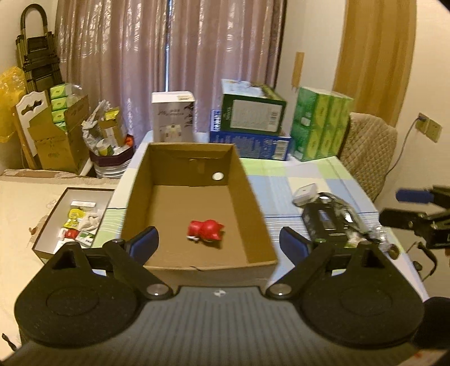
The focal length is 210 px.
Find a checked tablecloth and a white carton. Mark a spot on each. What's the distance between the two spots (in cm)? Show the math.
Checked tablecloth: at (284, 183), depth ≈ 62.2 cm
White carton: at (172, 117), depth ≈ 62.9 cm
Difference across the image ≈ 40.3 cm
Depth difference = 62.9 - 62.2 = 0.7 cm
Straight-line distance = √(difference across the image² + depth difference²) = √(40.3² + 0.7²) = 40.3 cm
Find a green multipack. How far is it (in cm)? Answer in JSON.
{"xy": [321, 124], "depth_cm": 67.4}
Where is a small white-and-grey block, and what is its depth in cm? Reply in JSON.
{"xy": [305, 193], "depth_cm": 51.3}
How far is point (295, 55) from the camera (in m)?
1.08
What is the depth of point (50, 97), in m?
0.99
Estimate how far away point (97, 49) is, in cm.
123.0
